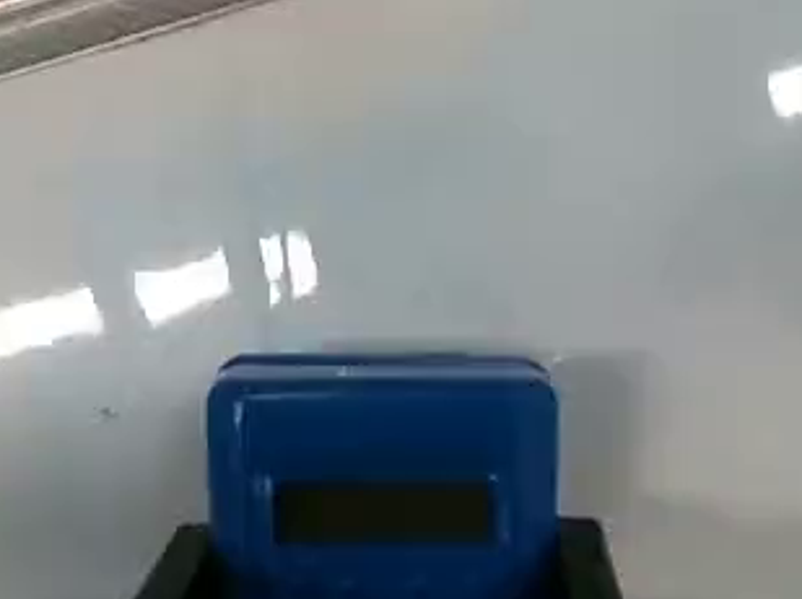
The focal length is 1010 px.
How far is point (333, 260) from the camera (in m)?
0.18
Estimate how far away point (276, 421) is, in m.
0.14
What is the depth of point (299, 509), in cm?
13.7
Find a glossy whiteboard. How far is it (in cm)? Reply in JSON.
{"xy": [787, 229], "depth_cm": 16.9}
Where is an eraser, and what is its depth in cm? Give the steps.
Pixel: (380, 512)
Endpoints: (230, 588), (544, 586)
Apparent size = sqrt((544 - 230)^2 + (588 - 586)^2) = 314 px
Physical size: about 4.3 cm
Depth = focal length * physical size / apparent size = 1010 * 4.3 / 314 = 13.8 cm
